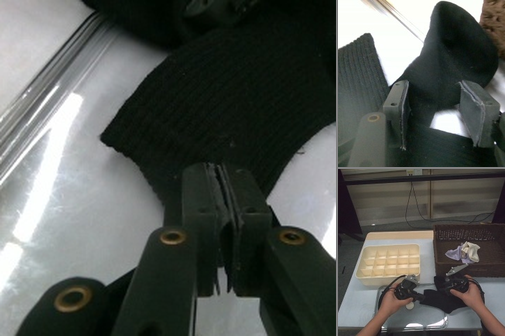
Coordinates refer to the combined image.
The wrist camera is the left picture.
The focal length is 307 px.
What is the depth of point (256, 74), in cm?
12.1
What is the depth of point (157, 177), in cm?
10.1
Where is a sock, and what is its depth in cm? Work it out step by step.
Location: (251, 90)
Endpoints: (205, 34), (300, 146)
Apparent size = sqrt((300 - 205)**2 + (146 - 34)**2) = 147 px
True size ~ 5.9 cm
Distance from the camera = focal length * true size / apparent size = 307 * 5.9 / 147 = 12.3 cm
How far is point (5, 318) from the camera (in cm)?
10.0
